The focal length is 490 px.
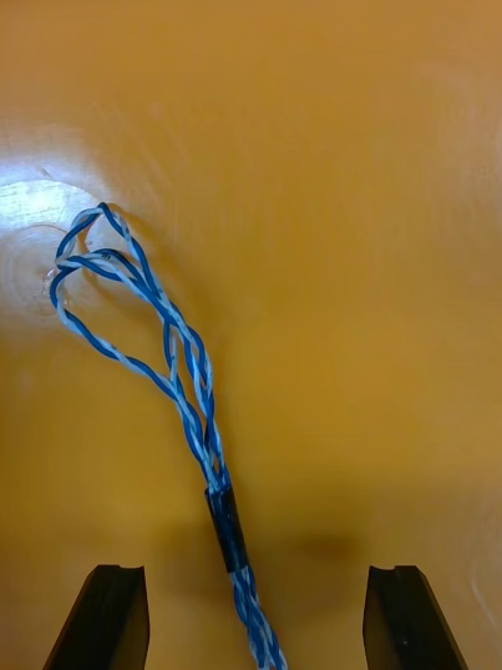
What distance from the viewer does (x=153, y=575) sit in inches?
4.66

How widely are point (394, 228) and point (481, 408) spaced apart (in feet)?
0.141

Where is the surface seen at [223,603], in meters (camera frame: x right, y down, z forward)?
(-0.007, 0.065, 0.118)

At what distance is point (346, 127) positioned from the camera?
0.309 feet

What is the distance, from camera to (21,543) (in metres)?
0.118

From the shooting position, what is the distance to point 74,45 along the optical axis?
9.4 cm

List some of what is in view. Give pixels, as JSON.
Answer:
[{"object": "twisted cable", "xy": [193, 407]}]

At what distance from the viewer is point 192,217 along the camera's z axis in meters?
0.099

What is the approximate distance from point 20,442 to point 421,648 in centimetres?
9.2

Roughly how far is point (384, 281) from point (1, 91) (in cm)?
8.4

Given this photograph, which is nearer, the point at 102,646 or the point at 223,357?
the point at 102,646

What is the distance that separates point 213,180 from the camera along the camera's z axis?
0.321ft

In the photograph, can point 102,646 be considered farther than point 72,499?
No

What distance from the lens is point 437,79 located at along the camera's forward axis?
9.1cm

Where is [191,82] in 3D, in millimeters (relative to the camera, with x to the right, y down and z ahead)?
(-11, -48, 94)

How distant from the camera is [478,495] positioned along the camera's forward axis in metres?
0.109

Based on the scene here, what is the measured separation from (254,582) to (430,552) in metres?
0.042
